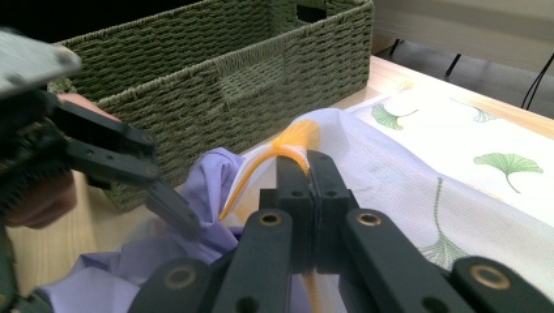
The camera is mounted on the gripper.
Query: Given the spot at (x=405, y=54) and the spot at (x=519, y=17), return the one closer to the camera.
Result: It's the spot at (x=519, y=17).
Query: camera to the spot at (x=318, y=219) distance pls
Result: Roughly 7.9cm.
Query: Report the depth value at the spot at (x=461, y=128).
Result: Its depth is about 33.6cm.
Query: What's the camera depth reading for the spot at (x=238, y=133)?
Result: Roughly 33.6cm from the viewpoint.
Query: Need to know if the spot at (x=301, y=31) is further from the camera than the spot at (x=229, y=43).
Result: no
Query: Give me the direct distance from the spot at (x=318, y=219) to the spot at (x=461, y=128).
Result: I'd say 33.5cm.
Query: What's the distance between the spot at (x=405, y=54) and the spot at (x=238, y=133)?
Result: Approximately 190.6cm.
